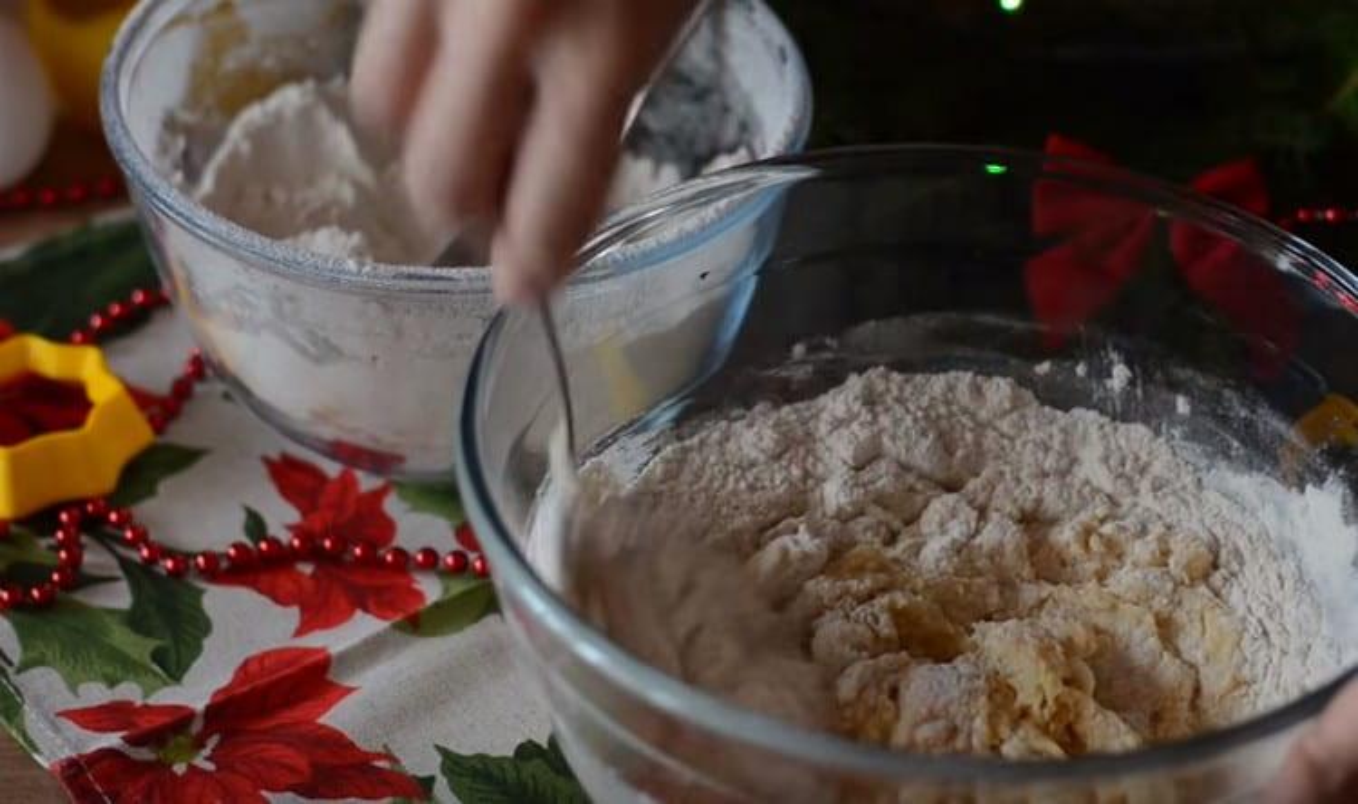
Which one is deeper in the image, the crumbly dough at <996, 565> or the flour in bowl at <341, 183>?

The flour in bowl

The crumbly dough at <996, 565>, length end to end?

194 mm

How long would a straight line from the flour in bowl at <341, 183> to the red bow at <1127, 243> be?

242 mm

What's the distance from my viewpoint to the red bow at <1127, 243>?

745 mm

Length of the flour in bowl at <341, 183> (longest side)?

166 mm

